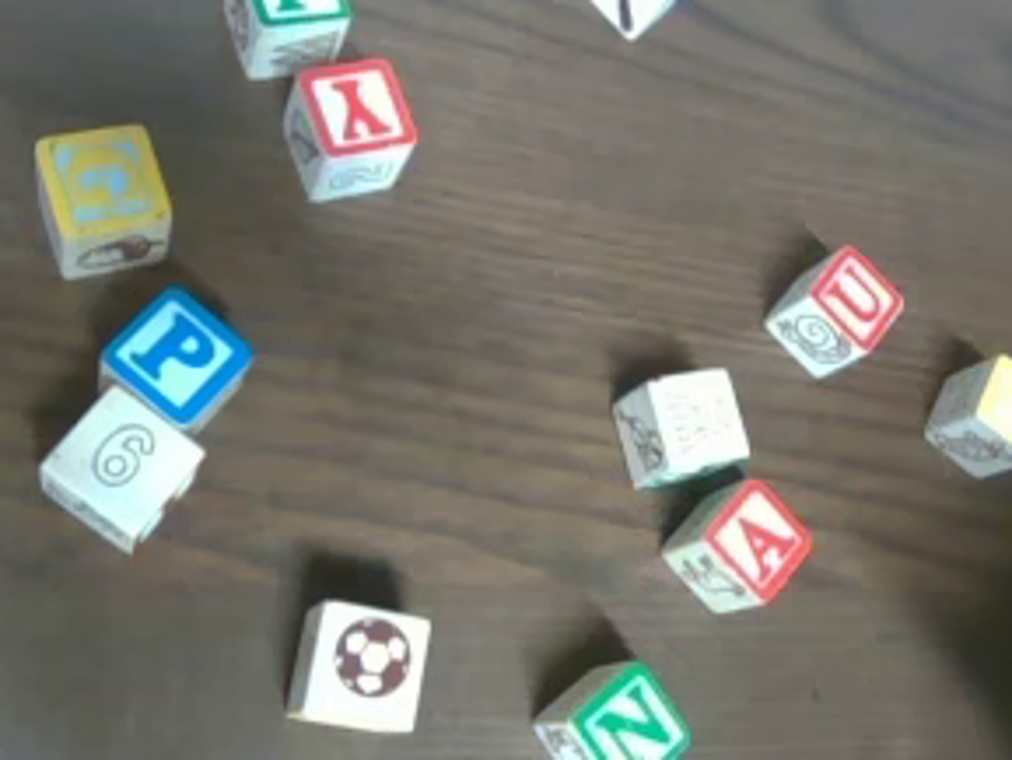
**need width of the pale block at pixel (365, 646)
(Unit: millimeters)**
33 mm.

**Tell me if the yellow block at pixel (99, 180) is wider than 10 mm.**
Yes.

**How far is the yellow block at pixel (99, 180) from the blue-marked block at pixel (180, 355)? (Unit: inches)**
2.1 in.

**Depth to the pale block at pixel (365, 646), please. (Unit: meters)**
0.305 m.

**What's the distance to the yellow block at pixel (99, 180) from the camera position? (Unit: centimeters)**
31.1 cm.

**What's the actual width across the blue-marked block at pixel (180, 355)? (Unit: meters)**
0.032 m.

